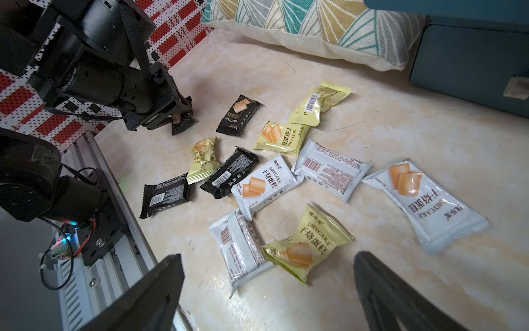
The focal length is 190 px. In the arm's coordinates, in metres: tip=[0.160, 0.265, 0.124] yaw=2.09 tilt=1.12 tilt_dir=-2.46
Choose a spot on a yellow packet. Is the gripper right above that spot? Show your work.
Yellow packet: pixel (305, 248)
Spot straight below the gripper: (303, 288)
Error right in the picture ~ 0.011 m
Error up in the picture ~ 0.027 m
Picture right, in the arm's axes = (cos(yaw), sin(yaw)) = (cos(2.09), sin(2.09)) = (-0.496, 0.868)
Picture up, in the arm's axes = (-sin(yaw), cos(yaw)) = (-0.868, -0.496)
Move = error right * picture right + error up * picture up = 0.011 * (-0.496, 0.868) + 0.027 * (-0.868, -0.496) = (-0.029, -0.004) m
New position = tip + move = (0.160, 0.265) + (-0.029, -0.004) = (0.131, 0.261) m
Distance to move = sqrt((-0.029)**2 + (-0.004)**2) = 0.029 m
Lined up (within 0.02 m)? 0.029 >= 0.02, so no
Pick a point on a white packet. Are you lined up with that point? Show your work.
White packet: pixel (443, 221)
Spot straight below the gripper: (303, 288)
Error right in the picture ~ 0.130 m
Error up in the picture ~ 0.043 m
Picture right, in the arm's axes = (cos(yaw), sin(yaw)) = (cos(2.09), sin(2.09)) = (-0.496, 0.868)
Picture up, in the arm's axes = (-sin(yaw), cos(yaw)) = (-0.868, -0.496)
Move = error right * picture right + error up * picture up = 0.130 * (-0.496, 0.868) + 0.043 * (-0.868, -0.496) = (-0.102, 0.092) m
New position = tip + move = (0.160, 0.265) + (-0.102, 0.092) = (0.058, 0.357) m
Distance to move = sqrt((-0.102)**2 + 0.092**2) = 0.137 m
Lined up (within 0.02 m)? 0.137 >= 0.02, so no
